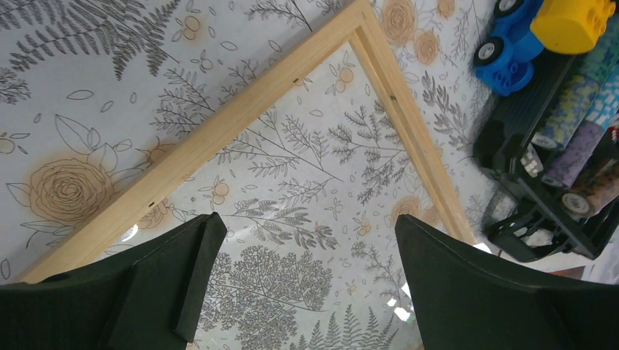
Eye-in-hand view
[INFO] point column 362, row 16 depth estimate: 23.2 centimetres.
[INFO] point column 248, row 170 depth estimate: 23.3 centimetres.
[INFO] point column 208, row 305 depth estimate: 24.8 centimetres.
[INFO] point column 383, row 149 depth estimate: 28.6 centimetres.
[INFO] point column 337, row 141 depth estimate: 26.2 centimetres.
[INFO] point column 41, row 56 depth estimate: 16.3 centimetres.
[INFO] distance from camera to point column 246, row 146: 22.7 centimetres.
